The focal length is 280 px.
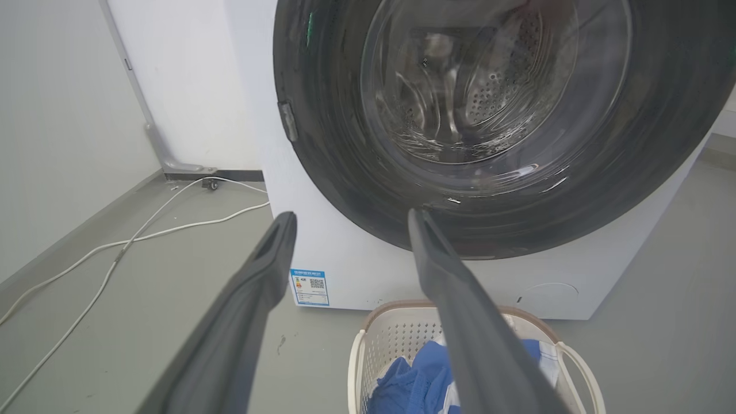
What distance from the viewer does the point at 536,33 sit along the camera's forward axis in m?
0.330

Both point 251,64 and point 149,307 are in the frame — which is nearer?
point 251,64

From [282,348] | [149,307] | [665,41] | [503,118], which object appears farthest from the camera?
[149,307]

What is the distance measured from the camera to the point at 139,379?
512 mm

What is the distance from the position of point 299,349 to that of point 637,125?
63.5 cm

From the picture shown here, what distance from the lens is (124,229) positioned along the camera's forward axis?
35.23 inches

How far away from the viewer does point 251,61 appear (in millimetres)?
331

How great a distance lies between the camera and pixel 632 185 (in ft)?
1.097

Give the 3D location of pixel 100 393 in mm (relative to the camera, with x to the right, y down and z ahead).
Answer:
(-490, 361, 490)

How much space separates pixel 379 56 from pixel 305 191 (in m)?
0.217

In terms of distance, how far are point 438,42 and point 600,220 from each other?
1.034ft

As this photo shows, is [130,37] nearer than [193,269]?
No

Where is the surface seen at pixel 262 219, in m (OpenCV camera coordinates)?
(-0.333, 0.067, 0.918)

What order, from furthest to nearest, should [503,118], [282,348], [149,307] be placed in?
[149,307], [282,348], [503,118]

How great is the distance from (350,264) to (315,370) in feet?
0.692

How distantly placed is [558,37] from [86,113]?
3.784 feet

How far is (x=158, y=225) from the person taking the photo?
90.9 cm

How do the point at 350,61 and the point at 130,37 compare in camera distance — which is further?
the point at 130,37

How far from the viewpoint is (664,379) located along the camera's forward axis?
470 millimetres

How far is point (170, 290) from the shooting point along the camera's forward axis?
27.15 inches

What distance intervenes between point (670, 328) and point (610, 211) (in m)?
0.457

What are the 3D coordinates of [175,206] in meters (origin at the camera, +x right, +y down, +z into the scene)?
(-0.683, 0.024, 1.003)

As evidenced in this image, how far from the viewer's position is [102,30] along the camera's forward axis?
82.0 cm
